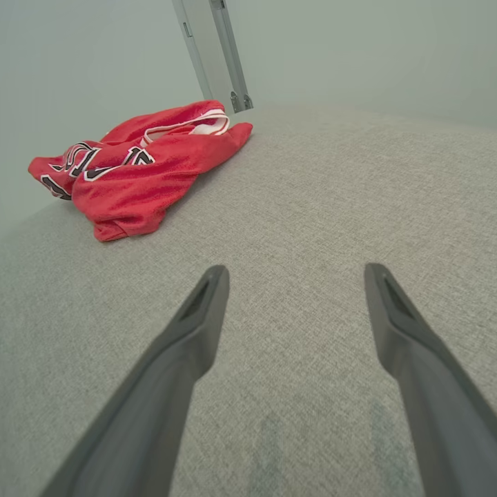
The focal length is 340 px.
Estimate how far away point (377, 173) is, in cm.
28.4
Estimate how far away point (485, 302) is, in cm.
16.9
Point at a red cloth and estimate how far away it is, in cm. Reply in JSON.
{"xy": [128, 173], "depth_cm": 30.7}
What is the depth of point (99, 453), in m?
0.054
